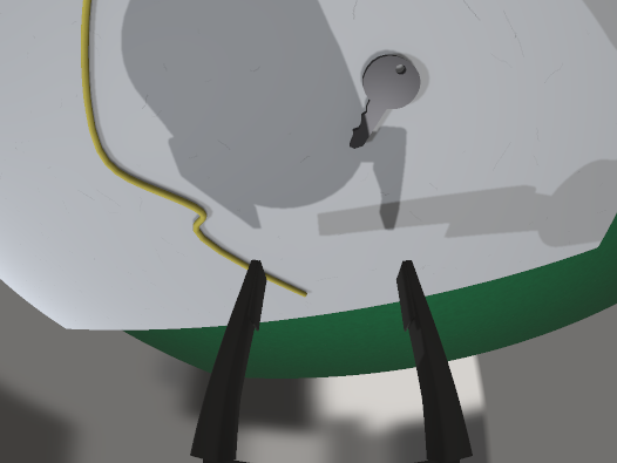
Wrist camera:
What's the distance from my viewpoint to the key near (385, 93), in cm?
9 centimetres
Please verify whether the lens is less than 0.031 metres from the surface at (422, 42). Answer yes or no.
no
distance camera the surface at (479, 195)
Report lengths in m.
0.12 metres
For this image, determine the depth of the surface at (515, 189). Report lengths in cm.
11 centimetres
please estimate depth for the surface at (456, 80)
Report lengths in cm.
8 centimetres
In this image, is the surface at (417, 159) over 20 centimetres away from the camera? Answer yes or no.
no
